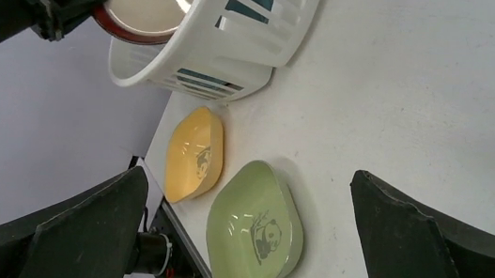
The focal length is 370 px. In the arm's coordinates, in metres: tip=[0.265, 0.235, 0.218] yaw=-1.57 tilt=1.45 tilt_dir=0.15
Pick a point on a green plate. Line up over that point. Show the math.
Green plate: at (255, 235)
Going straight down, the gripper lands at: (469, 244)
Offset right in the picture ≈ -0.243 m
Offset up in the picture ≈ 0.050 m
Picture right, in the arm's axes = (cos(yaw), sin(yaw)) = (cos(-1.57), sin(-1.57)) = (0.001, -1.000)
Picture up, in the arm's axes = (-sin(yaw), cos(yaw)) = (1.000, 0.001)
Move = offset right × picture right + offset up × picture up = -0.243 × (0.001, -1.000) + 0.050 × (1.000, 0.001) = (0.050, 0.243) m
Goal = tip + move = (0.265, 0.235) + (0.050, 0.243) = (0.315, 0.478) m
Length of the move = √(0.050² + 0.243²) = 0.248 m
Already lined up (within 0.02 m)? 0.248 ≥ 0.02, so no
